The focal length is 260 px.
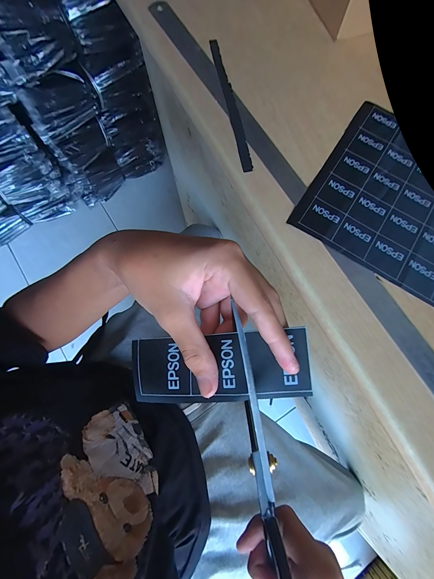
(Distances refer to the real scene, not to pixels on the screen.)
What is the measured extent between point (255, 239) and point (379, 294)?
0.204m

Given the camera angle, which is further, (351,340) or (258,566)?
(351,340)

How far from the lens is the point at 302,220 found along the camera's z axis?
0.286 m

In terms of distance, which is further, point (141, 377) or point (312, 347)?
point (312, 347)

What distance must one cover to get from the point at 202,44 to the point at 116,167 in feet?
2.764

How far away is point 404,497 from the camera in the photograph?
0.320 m

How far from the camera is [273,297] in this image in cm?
16.6

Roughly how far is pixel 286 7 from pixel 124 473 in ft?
2.080

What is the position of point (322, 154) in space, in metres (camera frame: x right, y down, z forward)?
(0.128, -0.161, 0.315)

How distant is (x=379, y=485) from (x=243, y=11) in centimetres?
77.2

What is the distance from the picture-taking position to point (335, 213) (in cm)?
28.8

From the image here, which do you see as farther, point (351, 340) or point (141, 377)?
point (351, 340)

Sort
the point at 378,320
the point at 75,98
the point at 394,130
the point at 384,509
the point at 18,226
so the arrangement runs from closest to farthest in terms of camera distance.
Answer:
the point at 378,320 < the point at 394,130 < the point at 384,509 < the point at 75,98 < the point at 18,226

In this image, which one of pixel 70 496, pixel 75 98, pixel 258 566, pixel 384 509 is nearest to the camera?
pixel 258 566

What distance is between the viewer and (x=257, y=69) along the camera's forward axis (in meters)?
0.353

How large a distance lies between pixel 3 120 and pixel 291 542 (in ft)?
3.607

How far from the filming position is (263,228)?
290mm

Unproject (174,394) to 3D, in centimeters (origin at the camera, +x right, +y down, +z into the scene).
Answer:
(-2.9, 7.3, 17.5)

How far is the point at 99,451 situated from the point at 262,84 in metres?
0.476

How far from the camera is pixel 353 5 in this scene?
1.097 ft

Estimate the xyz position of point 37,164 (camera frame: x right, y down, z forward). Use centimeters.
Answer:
(-59.8, -41.2, 94.5)

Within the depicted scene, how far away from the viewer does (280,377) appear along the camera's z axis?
159 mm

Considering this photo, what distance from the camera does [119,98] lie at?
0.891 meters
